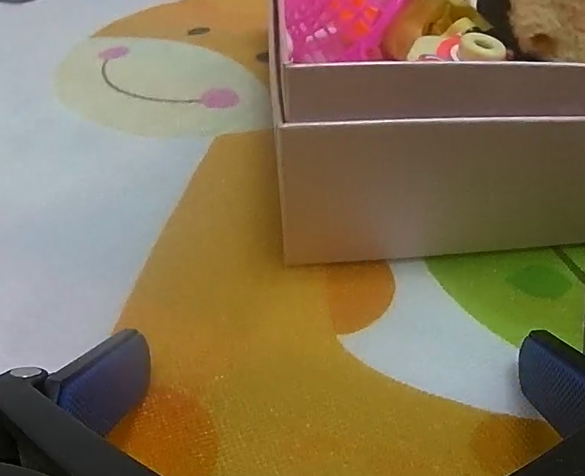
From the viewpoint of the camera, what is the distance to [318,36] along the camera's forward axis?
0.749ft

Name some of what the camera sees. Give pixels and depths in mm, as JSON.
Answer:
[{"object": "play mat", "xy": [21, 169], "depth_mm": 225}]

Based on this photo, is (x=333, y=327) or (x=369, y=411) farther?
(x=333, y=327)

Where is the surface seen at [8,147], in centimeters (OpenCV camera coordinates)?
(-13.0, -3.9, 23.8)

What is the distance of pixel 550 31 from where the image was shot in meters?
0.192

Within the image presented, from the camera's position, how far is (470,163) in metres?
0.155

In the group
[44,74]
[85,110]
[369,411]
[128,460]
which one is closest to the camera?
[128,460]

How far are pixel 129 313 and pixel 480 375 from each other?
101mm

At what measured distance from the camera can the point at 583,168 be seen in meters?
0.158

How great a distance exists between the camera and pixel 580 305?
6.27 inches

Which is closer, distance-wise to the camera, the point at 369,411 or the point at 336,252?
the point at 369,411

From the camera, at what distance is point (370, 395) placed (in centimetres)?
14.1

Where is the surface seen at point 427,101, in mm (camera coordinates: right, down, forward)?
(35, -35, 144)

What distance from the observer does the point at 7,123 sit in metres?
0.253

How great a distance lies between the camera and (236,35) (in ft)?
1.059

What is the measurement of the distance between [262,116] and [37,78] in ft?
0.448

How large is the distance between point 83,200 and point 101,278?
0.142 feet

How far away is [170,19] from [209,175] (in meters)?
0.178
